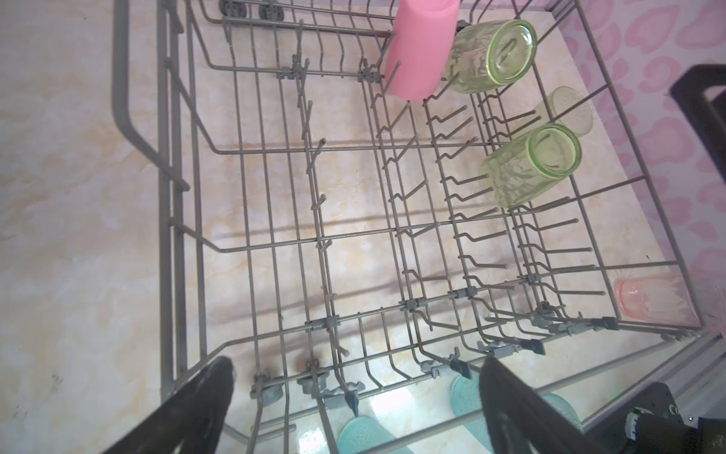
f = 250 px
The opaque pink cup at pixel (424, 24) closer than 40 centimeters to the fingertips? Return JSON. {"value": true}
